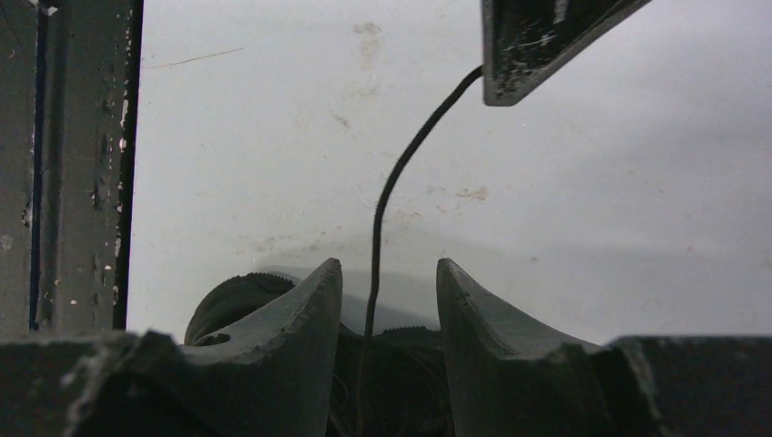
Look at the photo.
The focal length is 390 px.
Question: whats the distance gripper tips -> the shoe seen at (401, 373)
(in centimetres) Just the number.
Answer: 12.9

